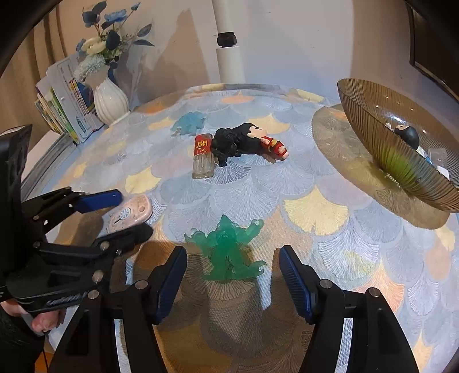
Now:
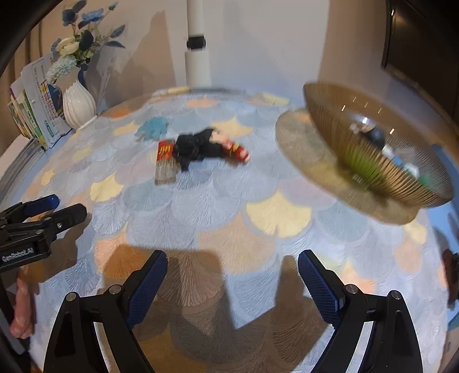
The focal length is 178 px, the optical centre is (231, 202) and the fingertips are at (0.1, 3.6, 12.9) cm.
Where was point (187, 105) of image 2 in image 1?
[222, 101]
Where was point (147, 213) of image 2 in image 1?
[184, 205]
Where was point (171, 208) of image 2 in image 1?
[209, 202]
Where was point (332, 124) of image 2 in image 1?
[367, 121]
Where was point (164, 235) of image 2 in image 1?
[201, 228]
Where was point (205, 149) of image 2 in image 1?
[244, 144]
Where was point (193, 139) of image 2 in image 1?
[231, 133]
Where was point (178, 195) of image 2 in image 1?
[216, 189]
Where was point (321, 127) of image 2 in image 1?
[356, 125]
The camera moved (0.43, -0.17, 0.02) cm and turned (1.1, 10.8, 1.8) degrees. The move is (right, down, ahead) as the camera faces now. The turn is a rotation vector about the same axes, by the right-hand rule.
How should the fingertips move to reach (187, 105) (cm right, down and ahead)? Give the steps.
Match in image 1: (222, 101)
Lens distortion: too large to triangulate
Depth ≈ 26.1 cm
Right of the camera ≈ -7.4 cm
Down from the camera ≈ -16.4 cm
From the fingertips = (right, down, depth) - fingertips = (-7.4, -16.4, 26.1) - (0.1, 3.6, 12.9) = (-7.5, -20.0, 13.2) cm
Between the fingers? no
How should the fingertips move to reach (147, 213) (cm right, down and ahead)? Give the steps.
Match in image 1: (184, 205)
Lens distortion: small
Without the rotation = (184, 205) rotated by (-1.1, -10.8, -1.8) degrees = (146, 211)
Shift in y = 211 - 213 = -2 px, too small to triangulate
Depth ≈ 14.9 cm
Right of the camera ≈ -7.7 cm
Down from the camera ≈ 0.9 cm
From the fingertips = (right, down, depth) - fingertips = (-7.7, 0.9, 14.9) - (0.1, 3.6, 12.9) = (-7.8, -2.7, 2.0) cm
Between the fingers? no
